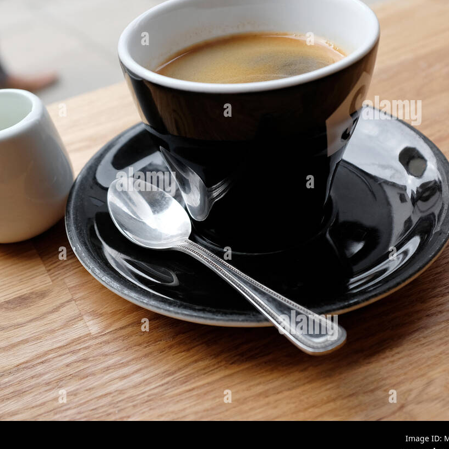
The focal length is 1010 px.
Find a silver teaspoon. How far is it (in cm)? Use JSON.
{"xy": [174, 234], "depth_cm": 38.5}
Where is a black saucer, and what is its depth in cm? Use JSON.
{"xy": [315, 272], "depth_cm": 36.2}
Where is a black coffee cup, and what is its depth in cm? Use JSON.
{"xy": [256, 115], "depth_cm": 33.9}
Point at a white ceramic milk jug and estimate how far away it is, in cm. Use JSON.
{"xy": [3, 166], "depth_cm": 38.9}
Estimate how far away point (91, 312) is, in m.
0.376
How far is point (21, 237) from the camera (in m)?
0.412
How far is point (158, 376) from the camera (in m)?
0.349
